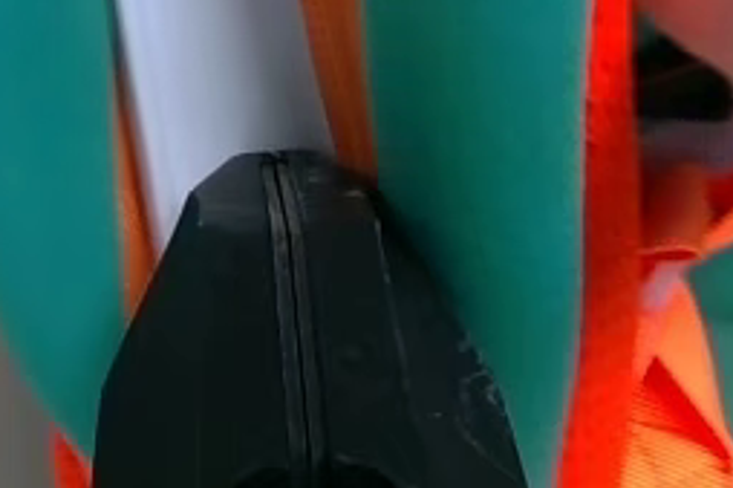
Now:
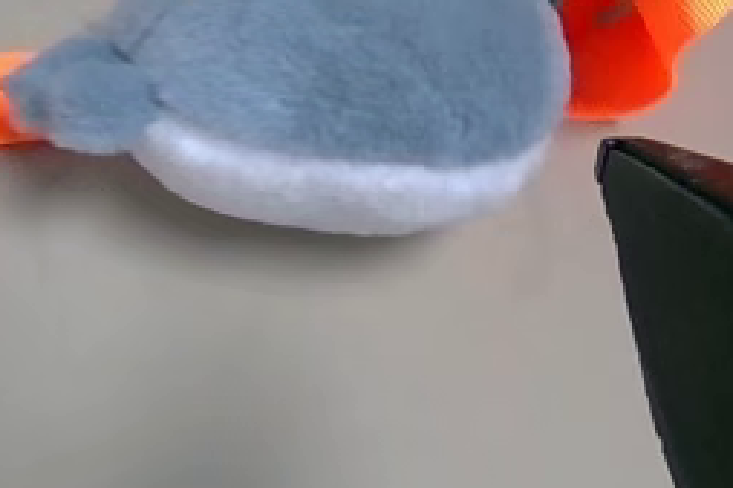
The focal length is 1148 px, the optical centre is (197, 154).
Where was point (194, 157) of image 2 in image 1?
out of view
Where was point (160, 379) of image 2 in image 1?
out of view
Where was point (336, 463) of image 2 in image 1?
out of view
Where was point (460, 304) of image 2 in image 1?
out of view
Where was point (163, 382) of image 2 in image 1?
out of view
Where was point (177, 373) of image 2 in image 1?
out of view
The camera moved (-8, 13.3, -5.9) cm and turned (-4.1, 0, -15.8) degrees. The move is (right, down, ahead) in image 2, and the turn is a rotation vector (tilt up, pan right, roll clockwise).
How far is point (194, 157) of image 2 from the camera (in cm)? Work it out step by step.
Same point in image 1: out of view, so can't triangulate
Depth by eye: about 21.1 cm
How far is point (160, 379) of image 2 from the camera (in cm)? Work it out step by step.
Same point in image 1: out of view, so can't triangulate
Depth by eye: about 21.6 cm
